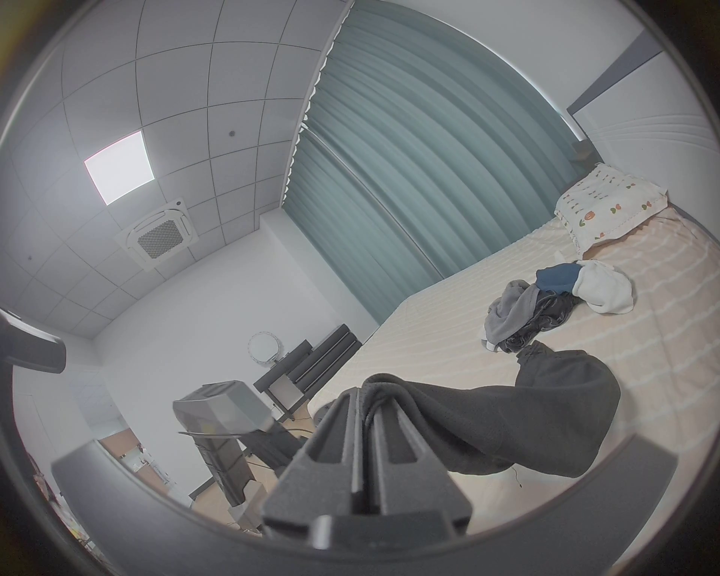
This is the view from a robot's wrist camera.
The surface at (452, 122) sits 114cm from the camera.
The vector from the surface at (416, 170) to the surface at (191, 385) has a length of 404cm.
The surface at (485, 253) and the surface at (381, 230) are 117cm apart.
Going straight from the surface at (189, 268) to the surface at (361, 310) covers 311cm.
